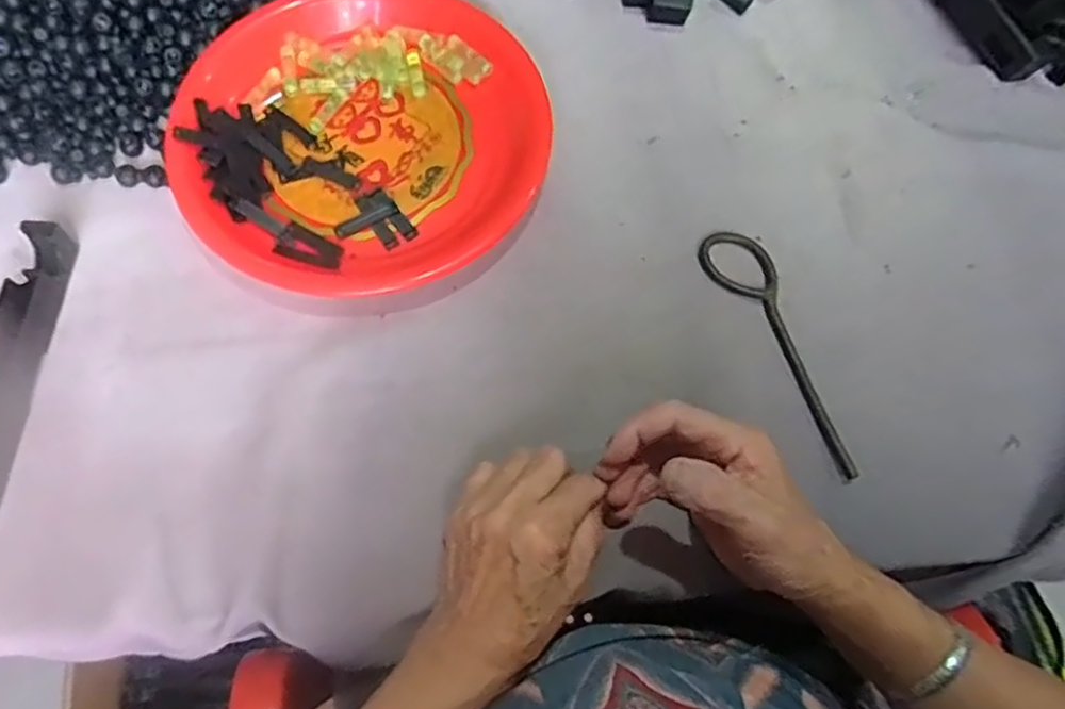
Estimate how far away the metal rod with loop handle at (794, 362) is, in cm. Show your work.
Edge pixels: (700, 240), (859, 476)
Physical size ≈ 17.7 cm
Apparent size = √((859 - 700)² + (476 - 240)²) = 285 px
Focal length ≈ 710 px
Distance from the camera = focal length × physical size / apparent size = 710 × 17.7 / 285 = 44.1 cm
